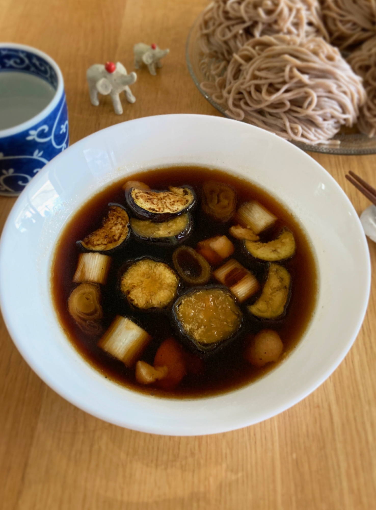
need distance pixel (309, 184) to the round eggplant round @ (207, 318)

10.5 centimeters

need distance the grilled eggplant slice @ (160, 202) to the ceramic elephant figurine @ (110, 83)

11.9 centimeters

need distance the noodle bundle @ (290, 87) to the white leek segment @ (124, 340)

25.2 centimeters

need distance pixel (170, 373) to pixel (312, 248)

11.9 centimeters

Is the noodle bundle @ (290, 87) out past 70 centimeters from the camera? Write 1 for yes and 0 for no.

0

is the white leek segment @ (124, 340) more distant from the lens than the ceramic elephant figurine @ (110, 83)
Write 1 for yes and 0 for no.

0

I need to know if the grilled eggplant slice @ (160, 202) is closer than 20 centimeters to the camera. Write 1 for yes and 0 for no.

0

